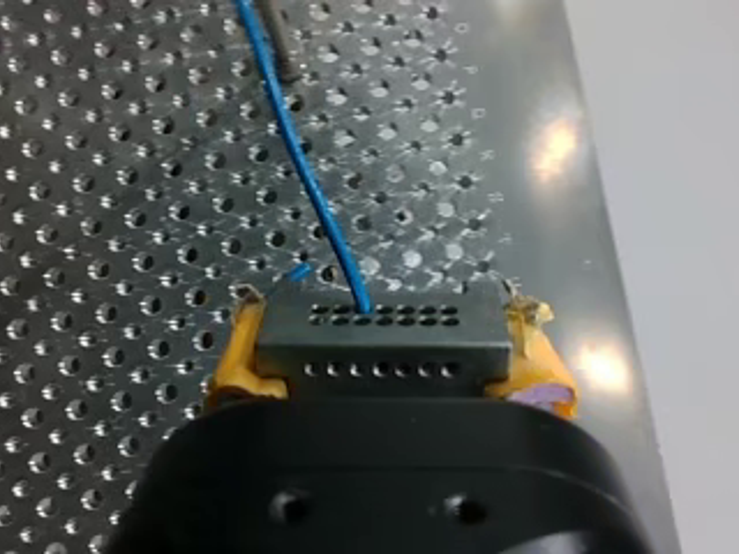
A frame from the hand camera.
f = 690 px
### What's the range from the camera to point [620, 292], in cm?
About 33.1 centimetres

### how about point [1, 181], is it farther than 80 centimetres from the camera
No

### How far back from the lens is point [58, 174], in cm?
About 33.8 centimetres

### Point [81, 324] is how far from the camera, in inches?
About 12.9 inches

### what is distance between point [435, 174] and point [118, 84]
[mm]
About 159 millimetres

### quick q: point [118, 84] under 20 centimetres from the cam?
No

